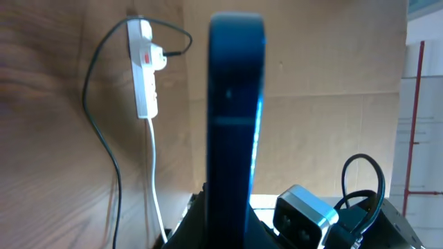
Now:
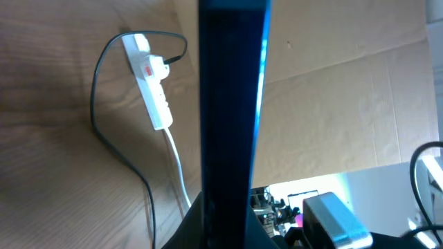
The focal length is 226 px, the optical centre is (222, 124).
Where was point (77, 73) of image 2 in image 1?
[78, 44]
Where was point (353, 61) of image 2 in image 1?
[334, 96]
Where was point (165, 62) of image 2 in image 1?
[164, 54]
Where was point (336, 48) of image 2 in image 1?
[322, 80]
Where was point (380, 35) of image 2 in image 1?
[362, 79]
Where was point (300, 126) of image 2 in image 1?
[274, 145]
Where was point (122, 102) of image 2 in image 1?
[114, 83]
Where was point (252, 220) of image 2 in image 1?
on the gripper
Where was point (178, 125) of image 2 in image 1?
[161, 118]
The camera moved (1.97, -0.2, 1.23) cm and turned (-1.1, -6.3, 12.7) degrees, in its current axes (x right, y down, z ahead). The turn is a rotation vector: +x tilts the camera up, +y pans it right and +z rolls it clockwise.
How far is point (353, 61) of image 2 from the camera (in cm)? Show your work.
Match in image 1: (334, 96)
Lens distortion: small
Corrected for the turn = (334, 96) rotated by (1.1, 6.3, -12.7) degrees = (357, 61)
Shift in x = 357 - 353 = 4 px, too small to triangulate
Depth by eye ~ 77.8 cm
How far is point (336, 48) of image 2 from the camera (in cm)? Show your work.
Match in image 1: (322, 80)
Lens distortion: small
Corrected for the turn = (322, 80) rotated by (1.1, 6.3, -12.7) degrees = (340, 48)
Shift in x = 340 - 336 = 4 px, too small to triangulate
Depth by eye ~ 78.1 cm
